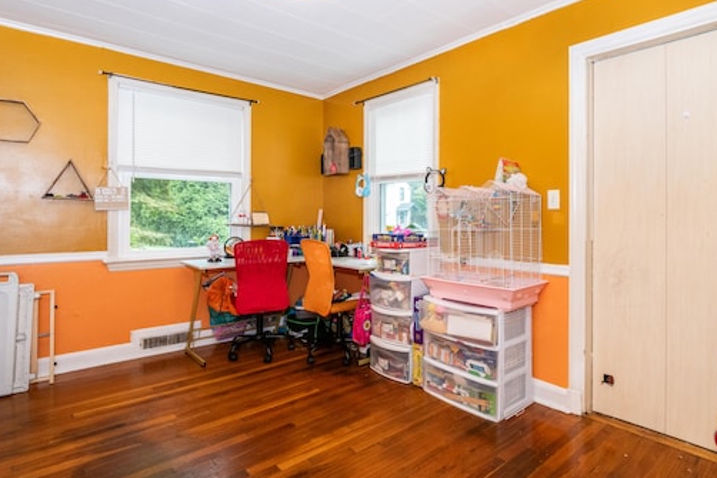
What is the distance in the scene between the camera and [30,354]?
3086 mm

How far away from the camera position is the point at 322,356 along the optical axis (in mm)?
3671

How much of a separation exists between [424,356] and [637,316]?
1330 millimetres

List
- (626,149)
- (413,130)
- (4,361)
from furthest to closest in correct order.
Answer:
(413,130)
(4,361)
(626,149)

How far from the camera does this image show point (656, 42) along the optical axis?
7.30 feet

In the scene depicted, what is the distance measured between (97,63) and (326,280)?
258 centimetres

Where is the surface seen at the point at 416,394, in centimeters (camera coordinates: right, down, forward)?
(40, 107, 288)

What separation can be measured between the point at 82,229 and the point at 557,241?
3.60 m

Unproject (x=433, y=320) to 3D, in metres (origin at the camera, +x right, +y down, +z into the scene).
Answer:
(0.52, 0.55, 2.83)

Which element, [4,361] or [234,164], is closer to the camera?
[4,361]

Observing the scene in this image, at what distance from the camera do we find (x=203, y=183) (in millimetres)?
4038

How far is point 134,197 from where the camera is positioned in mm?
3650

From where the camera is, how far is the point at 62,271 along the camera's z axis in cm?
331

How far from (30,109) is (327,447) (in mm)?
3240

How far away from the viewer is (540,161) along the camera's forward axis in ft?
8.86

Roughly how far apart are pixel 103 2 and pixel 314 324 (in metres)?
2.77

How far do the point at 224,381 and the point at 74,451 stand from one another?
3.34 ft

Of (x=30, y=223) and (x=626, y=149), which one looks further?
(x=30, y=223)

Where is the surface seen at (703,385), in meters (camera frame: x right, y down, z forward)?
(1.82, 0.77, 2.15)

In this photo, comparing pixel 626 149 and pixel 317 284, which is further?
pixel 317 284

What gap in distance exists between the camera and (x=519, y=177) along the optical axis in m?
2.66

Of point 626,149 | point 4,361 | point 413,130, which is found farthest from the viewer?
point 413,130

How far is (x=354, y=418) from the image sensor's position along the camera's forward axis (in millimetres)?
2529
